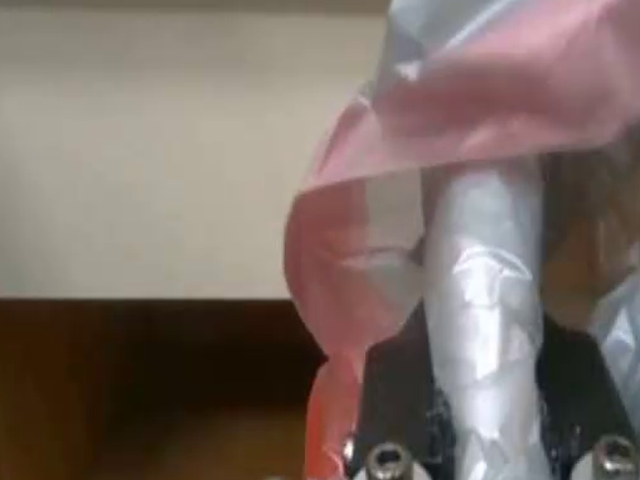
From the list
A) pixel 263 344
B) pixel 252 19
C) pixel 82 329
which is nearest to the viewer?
pixel 252 19

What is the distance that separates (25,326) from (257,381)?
261 mm

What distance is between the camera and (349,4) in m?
0.33

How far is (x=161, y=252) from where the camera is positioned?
1.292ft

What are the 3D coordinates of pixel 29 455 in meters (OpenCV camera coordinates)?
(-0.233, 0.133, 0.539)

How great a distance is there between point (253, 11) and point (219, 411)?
42.7 cm

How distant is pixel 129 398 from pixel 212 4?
45.0 centimetres

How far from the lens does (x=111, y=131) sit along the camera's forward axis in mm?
375

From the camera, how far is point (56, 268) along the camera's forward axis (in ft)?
1.33

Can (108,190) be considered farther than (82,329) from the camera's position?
No

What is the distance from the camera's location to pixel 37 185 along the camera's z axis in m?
0.39

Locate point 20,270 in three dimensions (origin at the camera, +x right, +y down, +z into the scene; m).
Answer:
(-0.180, 0.015, 0.409)

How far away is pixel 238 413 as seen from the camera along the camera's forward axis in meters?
0.69

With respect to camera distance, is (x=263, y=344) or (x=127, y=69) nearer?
(x=127, y=69)

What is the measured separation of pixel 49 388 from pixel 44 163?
0.762 ft

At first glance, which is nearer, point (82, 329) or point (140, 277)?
point (140, 277)

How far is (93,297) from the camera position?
16.03 inches

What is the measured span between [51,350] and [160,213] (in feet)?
0.79

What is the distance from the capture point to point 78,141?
14.90 inches

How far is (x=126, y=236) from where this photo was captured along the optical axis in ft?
1.29

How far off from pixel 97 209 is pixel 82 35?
7.6cm

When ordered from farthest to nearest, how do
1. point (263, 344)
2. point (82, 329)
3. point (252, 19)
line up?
point (263, 344)
point (82, 329)
point (252, 19)

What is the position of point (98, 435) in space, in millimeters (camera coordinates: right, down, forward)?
(-214, 146, 643)
